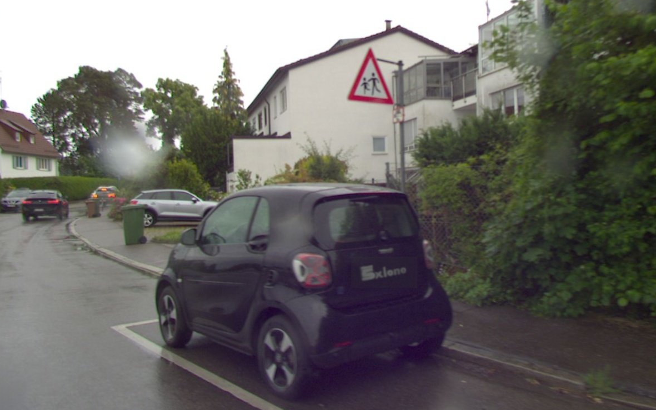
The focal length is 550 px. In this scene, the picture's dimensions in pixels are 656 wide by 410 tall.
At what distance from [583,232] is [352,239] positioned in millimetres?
2875

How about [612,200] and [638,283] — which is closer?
[638,283]

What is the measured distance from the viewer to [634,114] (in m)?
5.02

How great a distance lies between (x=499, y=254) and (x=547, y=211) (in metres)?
0.69

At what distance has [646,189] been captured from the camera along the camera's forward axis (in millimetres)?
5400

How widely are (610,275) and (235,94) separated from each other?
104ft

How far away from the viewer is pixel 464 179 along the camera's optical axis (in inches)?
291

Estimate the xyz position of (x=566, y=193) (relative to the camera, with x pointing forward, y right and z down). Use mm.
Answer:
(5811, 2548, -121)

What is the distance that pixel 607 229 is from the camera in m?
5.60

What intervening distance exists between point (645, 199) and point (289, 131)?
80.3 feet

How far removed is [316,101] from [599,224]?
80.7 ft

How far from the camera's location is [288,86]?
95.1 feet

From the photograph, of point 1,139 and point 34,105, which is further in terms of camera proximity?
point 34,105

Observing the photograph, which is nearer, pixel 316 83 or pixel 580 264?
pixel 580 264

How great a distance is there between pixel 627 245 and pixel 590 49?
1.94 m

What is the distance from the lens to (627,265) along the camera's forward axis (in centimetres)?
540

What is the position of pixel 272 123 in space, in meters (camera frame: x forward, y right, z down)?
(33.41, -3.32, -4.77)

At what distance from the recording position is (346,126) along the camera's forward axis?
29838mm

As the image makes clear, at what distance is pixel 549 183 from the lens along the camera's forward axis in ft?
18.6

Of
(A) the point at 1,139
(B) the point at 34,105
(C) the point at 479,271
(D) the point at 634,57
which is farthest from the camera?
(B) the point at 34,105

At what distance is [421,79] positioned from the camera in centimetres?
2701

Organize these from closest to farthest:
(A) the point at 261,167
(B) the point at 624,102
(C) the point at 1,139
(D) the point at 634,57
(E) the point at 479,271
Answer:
(D) the point at 634,57, (B) the point at 624,102, (E) the point at 479,271, (A) the point at 261,167, (C) the point at 1,139

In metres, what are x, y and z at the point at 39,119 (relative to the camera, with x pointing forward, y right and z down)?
(81.28, -41.54, -12.05)
